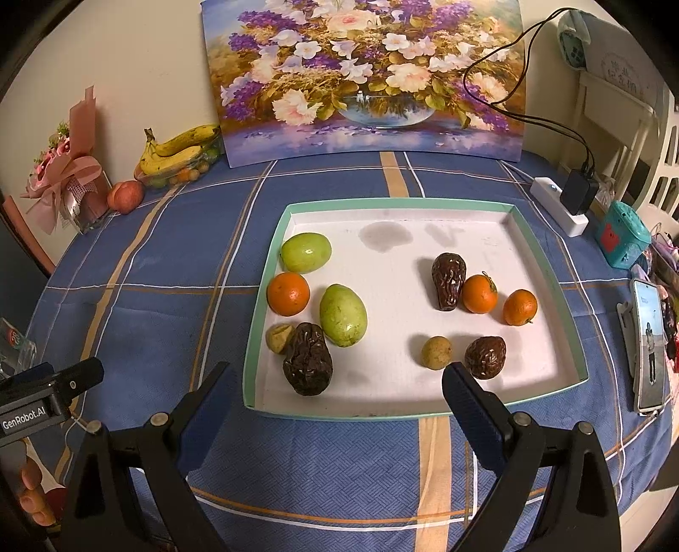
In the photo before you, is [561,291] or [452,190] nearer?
[561,291]

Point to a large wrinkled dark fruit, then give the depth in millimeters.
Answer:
[307,364], 180 millimeters

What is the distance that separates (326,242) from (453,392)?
0.625ft

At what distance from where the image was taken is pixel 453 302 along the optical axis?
21.3cm

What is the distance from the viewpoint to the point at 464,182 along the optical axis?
0.342 metres

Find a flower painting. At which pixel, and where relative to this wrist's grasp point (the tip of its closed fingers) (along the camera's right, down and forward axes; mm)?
[364, 71], offset (43, -401, 187)

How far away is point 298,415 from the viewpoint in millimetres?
159

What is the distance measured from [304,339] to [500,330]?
0.579ft

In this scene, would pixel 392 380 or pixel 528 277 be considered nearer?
pixel 392 380

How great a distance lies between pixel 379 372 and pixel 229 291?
0.584ft

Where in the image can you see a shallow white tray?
(547, 259)

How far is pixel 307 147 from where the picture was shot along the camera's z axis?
1.374 ft

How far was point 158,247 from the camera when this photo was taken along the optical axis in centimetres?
32.9

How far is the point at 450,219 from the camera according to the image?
0.293 metres

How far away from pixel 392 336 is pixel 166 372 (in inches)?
8.88

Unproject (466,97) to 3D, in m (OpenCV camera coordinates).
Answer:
(0.226, -0.343, 0.321)

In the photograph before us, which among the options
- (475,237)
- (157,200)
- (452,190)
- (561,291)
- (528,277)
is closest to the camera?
(561,291)

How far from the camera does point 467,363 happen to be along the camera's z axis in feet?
0.603

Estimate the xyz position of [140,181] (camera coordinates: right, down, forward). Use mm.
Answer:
(-445, -248, 420)

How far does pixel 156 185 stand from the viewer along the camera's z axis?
0.442 metres

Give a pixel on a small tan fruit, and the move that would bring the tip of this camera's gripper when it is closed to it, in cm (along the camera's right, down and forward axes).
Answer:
(279,337), offset (-4.8, 0.1, 7.5)
